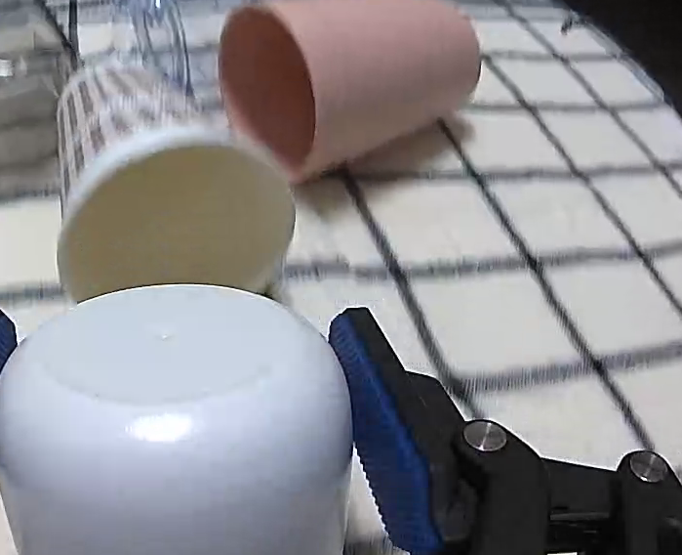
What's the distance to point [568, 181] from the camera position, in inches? Roughly 10.9 inches
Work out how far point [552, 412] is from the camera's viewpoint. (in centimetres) Roughly 19.5 centimetres
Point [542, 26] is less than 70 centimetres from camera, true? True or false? True
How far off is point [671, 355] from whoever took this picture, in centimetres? Roughly 21.6 centimetres
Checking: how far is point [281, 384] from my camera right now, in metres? Roughly 0.091 metres
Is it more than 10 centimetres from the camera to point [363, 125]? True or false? True
